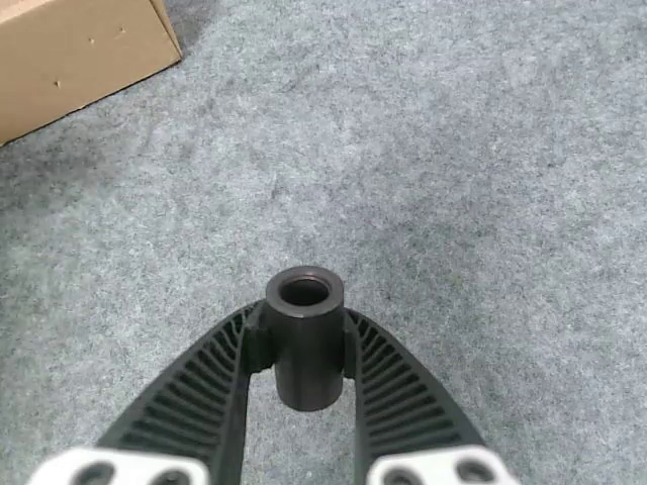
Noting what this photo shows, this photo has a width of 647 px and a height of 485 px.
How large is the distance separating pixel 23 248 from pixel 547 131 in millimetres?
292

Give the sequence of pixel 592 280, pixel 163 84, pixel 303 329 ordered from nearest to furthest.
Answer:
pixel 303 329, pixel 592 280, pixel 163 84

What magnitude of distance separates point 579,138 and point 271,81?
17.7cm

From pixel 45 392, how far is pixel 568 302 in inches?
10.12

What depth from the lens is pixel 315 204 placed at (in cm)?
24.6

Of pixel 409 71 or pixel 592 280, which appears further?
pixel 409 71

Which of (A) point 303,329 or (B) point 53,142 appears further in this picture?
(B) point 53,142

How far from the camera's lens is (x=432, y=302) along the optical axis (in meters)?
0.225

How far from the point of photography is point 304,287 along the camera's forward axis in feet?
0.417

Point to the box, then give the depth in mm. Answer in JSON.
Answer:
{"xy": [71, 51], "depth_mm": 239}

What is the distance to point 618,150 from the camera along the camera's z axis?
0.246m

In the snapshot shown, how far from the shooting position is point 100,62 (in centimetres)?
25.3

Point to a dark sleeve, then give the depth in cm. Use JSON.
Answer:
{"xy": [304, 293], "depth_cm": 12.8}

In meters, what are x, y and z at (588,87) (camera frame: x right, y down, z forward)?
(0.145, -0.088, 0.259)

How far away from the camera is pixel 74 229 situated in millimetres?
249

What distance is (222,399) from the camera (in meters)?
0.094

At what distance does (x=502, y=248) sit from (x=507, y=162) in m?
0.049

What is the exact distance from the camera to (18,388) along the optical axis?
0.223 m

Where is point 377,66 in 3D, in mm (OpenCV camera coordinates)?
(26, -105, 272)
